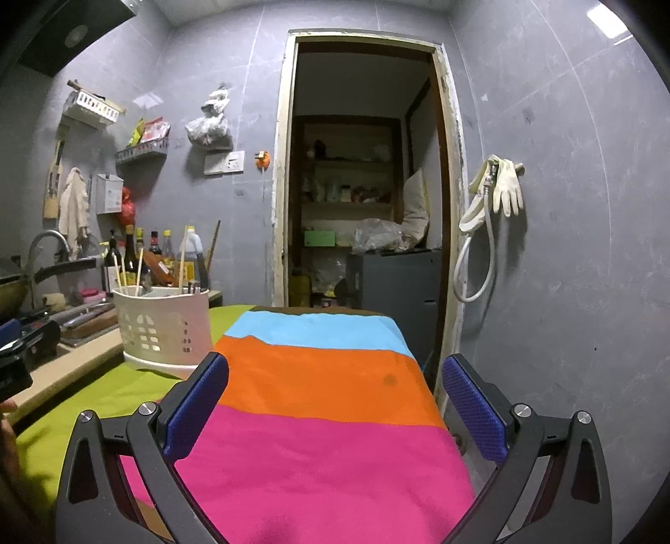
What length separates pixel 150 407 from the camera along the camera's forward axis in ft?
0.20

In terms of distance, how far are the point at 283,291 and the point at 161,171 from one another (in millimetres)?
761

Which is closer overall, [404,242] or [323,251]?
[404,242]

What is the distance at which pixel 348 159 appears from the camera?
207.1 cm

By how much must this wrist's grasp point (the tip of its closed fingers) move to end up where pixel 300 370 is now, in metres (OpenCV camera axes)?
(-0.048, 0.100, 0.237)

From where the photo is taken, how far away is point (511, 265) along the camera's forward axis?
2.455ft

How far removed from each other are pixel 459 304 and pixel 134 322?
3.456 feet

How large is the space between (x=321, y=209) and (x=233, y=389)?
2.02 meters

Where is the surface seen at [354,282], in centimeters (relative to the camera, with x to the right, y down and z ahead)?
(12.8, 1.9, 150.5)

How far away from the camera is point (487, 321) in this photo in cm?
89.8

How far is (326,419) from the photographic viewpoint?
0.26 meters

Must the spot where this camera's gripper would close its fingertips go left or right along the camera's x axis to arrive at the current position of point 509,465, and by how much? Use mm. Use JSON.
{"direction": "right", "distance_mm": 44}

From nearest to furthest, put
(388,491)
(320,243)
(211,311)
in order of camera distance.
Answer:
1. (388,491)
2. (211,311)
3. (320,243)

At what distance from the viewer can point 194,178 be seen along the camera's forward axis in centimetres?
87.3

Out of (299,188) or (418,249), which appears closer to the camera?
(418,249)

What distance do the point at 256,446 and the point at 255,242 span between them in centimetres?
80.7

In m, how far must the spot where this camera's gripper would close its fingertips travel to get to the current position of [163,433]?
0.09

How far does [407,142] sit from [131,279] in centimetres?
216.4

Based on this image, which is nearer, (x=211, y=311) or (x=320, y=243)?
(x=211, y=311)

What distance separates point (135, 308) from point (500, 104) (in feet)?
3.99

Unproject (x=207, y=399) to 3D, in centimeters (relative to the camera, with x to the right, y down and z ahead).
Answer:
(-4.9, 4.7, 8.5)

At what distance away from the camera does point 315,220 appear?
219.3 cm

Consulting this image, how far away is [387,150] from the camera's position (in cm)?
204.9

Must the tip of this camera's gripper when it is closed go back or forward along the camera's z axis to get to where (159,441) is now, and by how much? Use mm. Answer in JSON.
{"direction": "back", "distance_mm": 77}

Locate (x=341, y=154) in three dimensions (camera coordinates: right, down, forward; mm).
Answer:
(76, -1109, 2102)

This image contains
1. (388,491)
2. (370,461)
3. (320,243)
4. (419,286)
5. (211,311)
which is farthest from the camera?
(320,243)

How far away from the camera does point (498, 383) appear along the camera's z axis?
0.76 m
